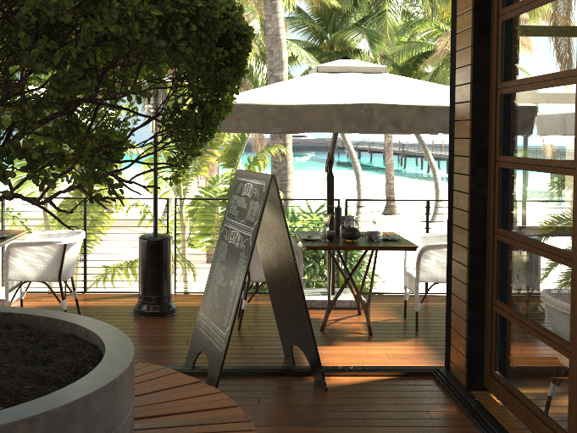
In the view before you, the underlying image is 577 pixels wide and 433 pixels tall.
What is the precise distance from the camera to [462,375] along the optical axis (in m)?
5.06

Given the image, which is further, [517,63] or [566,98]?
[517,63]

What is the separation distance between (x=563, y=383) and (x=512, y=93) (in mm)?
1670

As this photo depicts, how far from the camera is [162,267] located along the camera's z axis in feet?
22.1

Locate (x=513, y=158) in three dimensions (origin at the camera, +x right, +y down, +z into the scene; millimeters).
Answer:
(1318, -341, 4482)

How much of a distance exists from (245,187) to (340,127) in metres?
0.86

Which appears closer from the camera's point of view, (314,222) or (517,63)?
(517,63)

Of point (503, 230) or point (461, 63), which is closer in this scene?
point (503, 230)

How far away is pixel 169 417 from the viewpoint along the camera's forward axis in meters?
3.01

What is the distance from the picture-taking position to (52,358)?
2.73 m

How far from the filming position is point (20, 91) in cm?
245

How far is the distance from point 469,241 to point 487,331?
58cm

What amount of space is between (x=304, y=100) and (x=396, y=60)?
3323 cm

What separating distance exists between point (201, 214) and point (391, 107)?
27.8 ft

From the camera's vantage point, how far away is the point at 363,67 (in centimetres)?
625

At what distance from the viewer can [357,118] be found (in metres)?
5.39

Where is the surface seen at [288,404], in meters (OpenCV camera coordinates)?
(0.00, 1.14, 4.69)

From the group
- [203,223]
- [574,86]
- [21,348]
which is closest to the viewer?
[21,348]

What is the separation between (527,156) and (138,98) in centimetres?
304

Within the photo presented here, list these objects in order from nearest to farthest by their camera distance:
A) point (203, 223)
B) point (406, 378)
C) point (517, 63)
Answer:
point (517, 63)
point (406, 378)
point (203, 223)

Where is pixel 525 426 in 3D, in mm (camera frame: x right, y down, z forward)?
(1339, 1184, 4452)

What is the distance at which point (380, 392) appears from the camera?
16.2ft

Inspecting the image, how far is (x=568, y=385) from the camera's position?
3.85 meters
